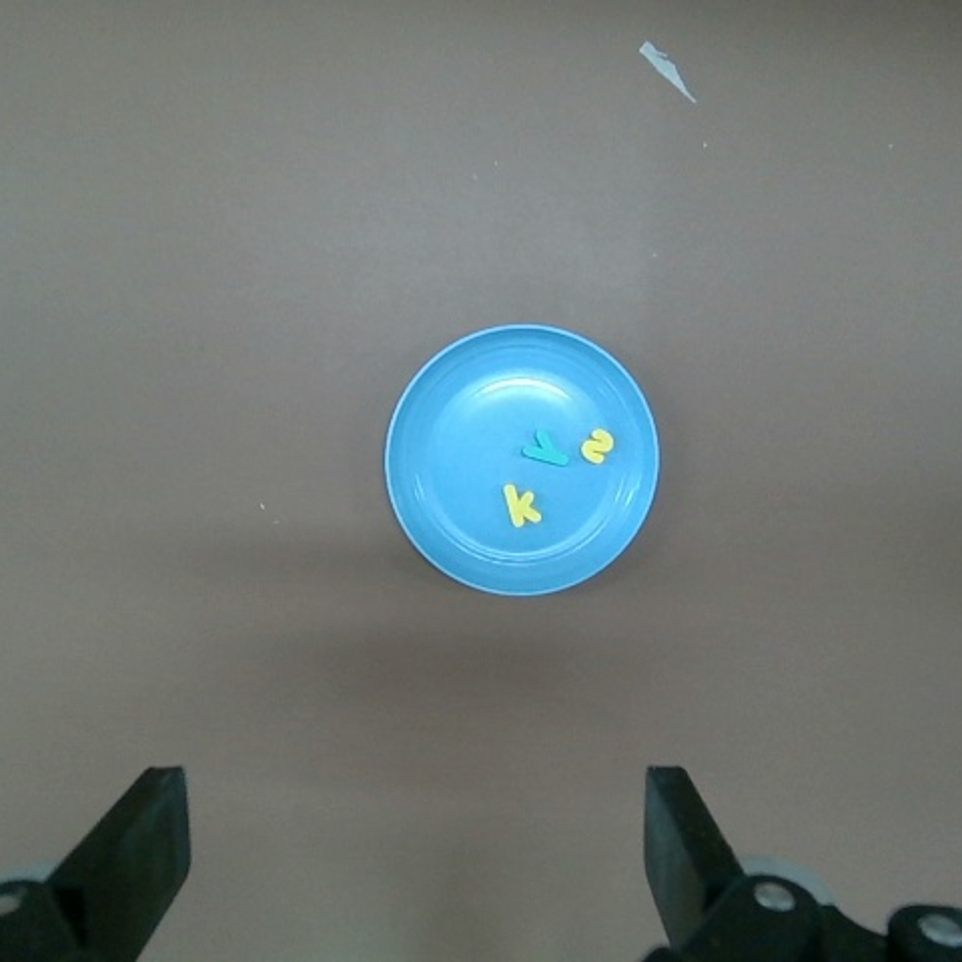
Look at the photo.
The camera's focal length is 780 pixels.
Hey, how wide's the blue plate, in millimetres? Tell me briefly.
Around 197 millimeters, I'd say.
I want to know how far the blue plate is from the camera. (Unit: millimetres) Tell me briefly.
Roughly 579 millimeters.
